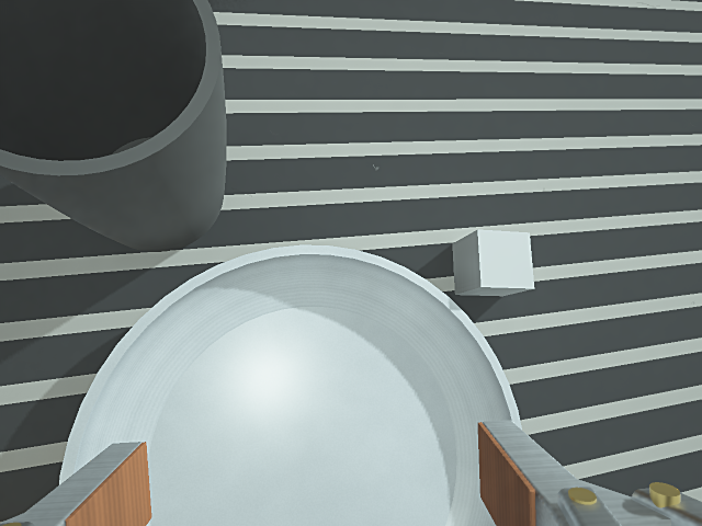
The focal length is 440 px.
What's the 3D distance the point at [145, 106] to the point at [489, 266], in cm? 19 cm
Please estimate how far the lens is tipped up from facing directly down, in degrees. 17 deg
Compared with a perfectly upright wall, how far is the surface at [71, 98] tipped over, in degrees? 4 deg
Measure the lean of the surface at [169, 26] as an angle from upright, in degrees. 2 deg
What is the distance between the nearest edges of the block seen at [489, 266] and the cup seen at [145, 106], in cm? 13 cm
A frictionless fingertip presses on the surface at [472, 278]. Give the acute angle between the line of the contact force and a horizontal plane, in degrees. 0 deg
